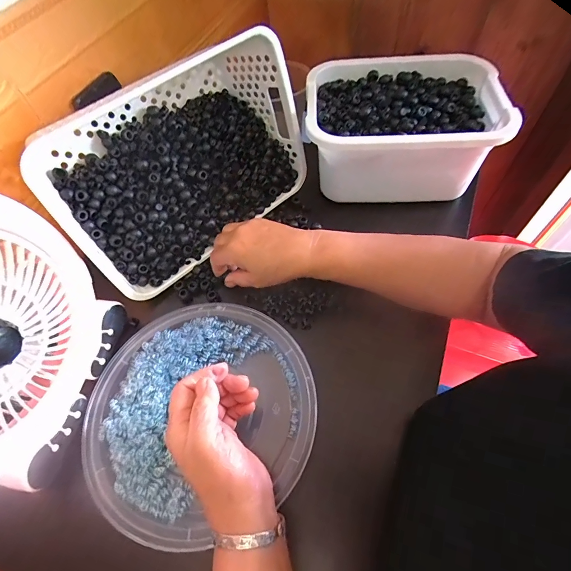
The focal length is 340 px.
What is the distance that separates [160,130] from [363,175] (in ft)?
0.879

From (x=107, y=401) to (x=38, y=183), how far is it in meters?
0.259

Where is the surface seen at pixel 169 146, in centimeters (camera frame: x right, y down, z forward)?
(-15.1, -18.1, 44.5)

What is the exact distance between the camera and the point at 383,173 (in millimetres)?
441

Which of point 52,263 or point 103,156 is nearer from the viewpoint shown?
point 52,263

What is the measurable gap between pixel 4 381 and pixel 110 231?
20.0cm

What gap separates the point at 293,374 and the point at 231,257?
146 millimetres

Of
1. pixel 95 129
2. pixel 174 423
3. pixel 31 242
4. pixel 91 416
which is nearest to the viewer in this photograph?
pixel 174 423

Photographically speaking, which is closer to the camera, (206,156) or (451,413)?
(451,413)

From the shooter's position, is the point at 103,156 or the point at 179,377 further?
the point at 103,156

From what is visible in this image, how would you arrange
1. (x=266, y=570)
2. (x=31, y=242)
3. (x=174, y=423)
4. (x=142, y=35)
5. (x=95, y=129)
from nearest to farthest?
(x=266, y=570), (x=174, y=423), (x=31, y=242), (x=95, y=129), (x=142, y=35)

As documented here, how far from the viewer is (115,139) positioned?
0.423 m

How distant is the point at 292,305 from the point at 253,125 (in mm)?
270

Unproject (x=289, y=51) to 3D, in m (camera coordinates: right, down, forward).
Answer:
(0.011, -0.608, 0.885)

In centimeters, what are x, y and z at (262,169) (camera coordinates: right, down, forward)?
(-3.3, -16.2, 47.7)

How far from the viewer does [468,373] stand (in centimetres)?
72.1

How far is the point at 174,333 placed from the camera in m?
0.401

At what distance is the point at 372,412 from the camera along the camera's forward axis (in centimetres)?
43.5

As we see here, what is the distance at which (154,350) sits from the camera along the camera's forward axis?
15.41 inches

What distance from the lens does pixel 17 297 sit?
297mm

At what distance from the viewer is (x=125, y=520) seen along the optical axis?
0.308 metres

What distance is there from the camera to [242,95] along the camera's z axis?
1.617ft

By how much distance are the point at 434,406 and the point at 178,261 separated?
373 mm
